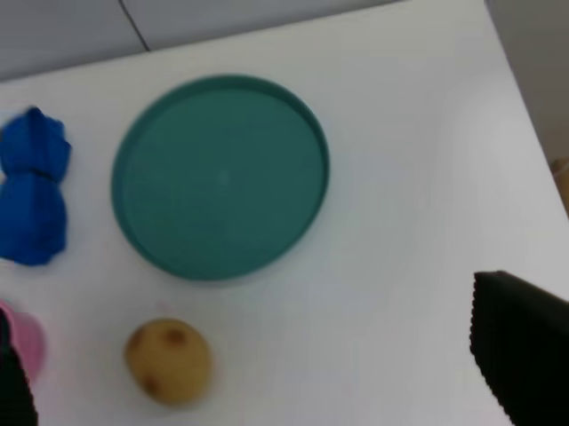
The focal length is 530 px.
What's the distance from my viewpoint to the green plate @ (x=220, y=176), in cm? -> 53.9cm.
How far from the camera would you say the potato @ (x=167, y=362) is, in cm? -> 42.4cm.
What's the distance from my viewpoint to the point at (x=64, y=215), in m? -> 0.552m.
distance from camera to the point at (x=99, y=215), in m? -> 0.555m.
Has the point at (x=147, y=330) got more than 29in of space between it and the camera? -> No.
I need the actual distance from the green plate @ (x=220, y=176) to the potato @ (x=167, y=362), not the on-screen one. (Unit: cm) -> 19.6cm.
